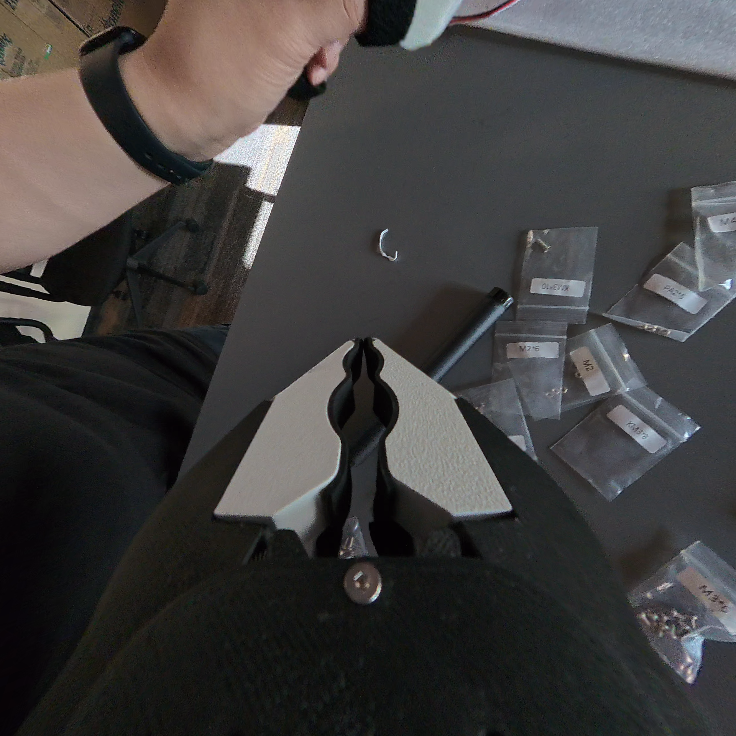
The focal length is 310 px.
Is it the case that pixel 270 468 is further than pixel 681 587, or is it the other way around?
pixel 681 587

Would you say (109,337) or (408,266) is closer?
(408,266)

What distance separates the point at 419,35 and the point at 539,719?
235 mm

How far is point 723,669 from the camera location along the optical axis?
158 mm

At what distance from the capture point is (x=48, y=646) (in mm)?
193

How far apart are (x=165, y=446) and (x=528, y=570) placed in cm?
32.7

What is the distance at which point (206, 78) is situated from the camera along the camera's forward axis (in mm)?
149

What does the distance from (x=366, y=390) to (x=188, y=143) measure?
0.18m

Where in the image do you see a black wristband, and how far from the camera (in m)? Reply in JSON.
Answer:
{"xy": [131, 119], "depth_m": 0.158}

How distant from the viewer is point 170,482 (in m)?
0.29

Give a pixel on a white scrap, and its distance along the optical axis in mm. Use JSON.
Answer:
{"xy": [390, 258], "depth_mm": 239}

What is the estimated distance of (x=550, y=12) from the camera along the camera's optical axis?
0.22 metres

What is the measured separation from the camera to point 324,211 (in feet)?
0.86

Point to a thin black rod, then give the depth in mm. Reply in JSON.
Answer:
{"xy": [473, 330], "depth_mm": 201}

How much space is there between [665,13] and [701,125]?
0.258ft

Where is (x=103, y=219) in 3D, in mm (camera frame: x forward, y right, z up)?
(209, -179, 101)

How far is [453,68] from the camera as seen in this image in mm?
239

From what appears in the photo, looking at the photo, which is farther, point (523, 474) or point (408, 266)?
point (408, 266)

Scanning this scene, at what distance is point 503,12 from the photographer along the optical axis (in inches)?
8.91

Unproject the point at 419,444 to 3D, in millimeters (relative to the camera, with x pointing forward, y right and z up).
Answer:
(81, 14, -20)
